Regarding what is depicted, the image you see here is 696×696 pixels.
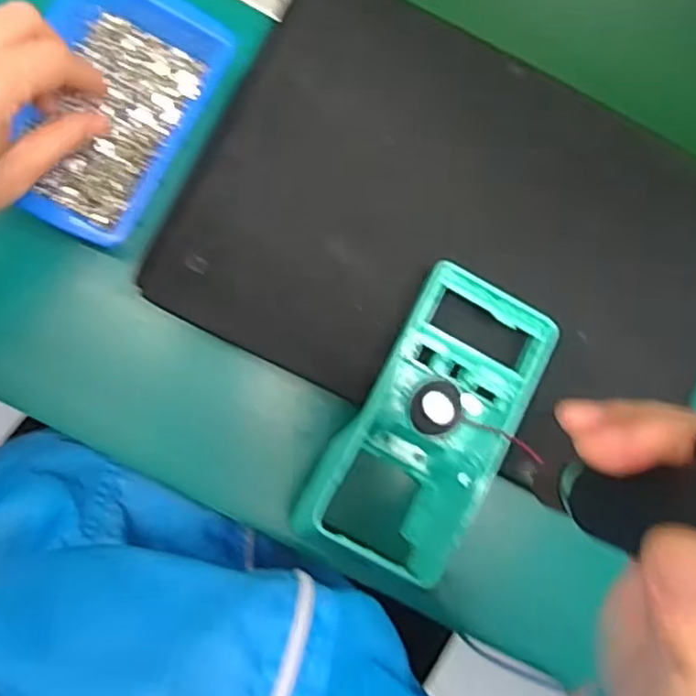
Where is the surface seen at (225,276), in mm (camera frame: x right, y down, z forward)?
(-75, -45, 383)

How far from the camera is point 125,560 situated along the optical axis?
12.95 inches

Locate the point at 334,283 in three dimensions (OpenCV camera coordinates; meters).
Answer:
(-0.010, -0.041, 0.393)

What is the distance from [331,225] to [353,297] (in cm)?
4.6

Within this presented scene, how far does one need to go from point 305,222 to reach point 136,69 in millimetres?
147

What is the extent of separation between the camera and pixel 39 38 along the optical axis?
0.28 m

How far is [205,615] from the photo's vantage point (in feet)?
0.93

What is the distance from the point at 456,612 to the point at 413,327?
185 millimetres

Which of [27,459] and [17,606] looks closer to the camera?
[17,606]

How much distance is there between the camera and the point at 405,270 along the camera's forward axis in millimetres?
407

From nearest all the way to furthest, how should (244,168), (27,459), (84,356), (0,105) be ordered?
(0,105)
(244,168)
(27,459)
(84,356)

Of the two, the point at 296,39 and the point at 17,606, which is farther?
the point at 296,39

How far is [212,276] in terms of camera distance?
0.38 metres

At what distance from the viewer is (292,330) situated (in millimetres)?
393

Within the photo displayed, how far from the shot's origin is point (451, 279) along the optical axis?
388mm

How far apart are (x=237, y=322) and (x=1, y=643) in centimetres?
19.9

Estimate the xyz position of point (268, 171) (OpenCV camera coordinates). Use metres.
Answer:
(-0.048, -0.107, 0.374)

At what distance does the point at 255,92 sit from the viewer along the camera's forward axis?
1.268 feet

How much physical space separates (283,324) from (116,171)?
13.9 centimetres

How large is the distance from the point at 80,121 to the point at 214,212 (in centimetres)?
9.4

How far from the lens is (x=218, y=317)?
15.26 inches

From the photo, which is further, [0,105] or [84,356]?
[84,356]

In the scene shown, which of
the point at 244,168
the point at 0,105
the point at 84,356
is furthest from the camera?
the point at 84,356
